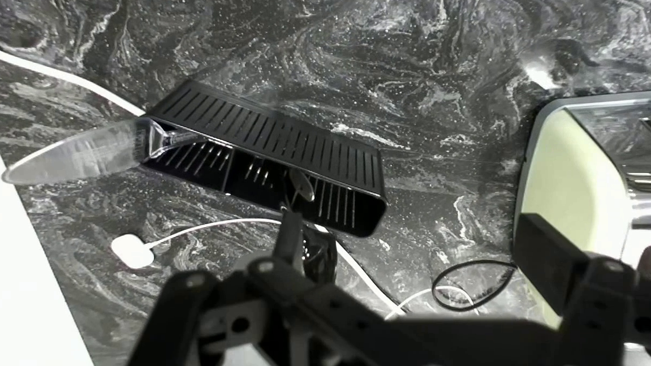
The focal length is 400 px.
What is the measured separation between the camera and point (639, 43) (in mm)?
407

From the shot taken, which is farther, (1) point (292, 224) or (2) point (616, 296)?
(1) point (292, 224)

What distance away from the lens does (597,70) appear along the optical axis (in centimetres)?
42.5

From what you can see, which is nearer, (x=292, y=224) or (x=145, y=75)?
(x=292, y=224)

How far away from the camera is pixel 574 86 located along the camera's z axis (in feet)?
1.432

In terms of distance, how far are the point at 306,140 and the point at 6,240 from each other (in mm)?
555

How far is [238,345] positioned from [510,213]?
50.9cm

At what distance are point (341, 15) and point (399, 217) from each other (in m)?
0.282

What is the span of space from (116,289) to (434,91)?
0.628 meters

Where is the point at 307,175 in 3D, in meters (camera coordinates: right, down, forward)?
(-0.018, -0.007, 0.399)

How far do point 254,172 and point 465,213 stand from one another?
0.979 feet

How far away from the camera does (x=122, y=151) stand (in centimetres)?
40.0

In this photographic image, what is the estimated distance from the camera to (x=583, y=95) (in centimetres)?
44.1

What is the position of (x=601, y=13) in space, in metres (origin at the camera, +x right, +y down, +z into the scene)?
(0.279, -0.171, 0.395)

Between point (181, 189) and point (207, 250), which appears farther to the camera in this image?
point (207, 250)

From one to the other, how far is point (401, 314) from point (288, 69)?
46.1cm

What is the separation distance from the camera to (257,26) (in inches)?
16.83

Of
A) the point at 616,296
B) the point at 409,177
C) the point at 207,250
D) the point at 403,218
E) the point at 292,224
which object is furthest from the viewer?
the point at 207,250

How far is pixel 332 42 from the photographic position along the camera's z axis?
16.95 inches

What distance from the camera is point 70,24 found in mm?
443

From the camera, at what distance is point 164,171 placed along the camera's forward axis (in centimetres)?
40.6

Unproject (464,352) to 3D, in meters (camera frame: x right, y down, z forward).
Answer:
(0.030, 0.036, 0.084)

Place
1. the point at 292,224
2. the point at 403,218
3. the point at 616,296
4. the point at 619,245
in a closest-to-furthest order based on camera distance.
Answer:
the point at 616,296, the point at 292,224, the point at 619,245, the point at 403,218
